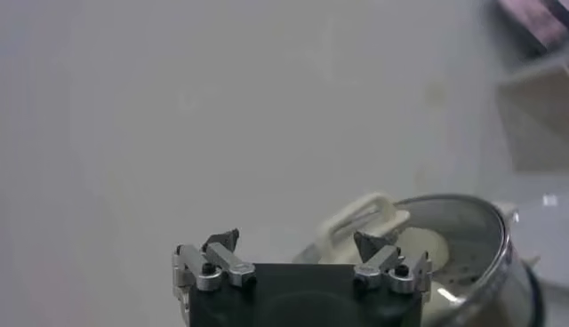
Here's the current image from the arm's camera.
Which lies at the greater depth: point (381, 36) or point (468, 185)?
point (468, 185)

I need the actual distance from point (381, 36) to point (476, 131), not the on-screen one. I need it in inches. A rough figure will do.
15 inches

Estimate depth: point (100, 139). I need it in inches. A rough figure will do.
19 inches

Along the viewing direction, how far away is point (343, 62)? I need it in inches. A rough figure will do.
24 inches

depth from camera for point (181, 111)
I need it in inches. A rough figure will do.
20 inches

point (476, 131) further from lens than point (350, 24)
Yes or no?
yes

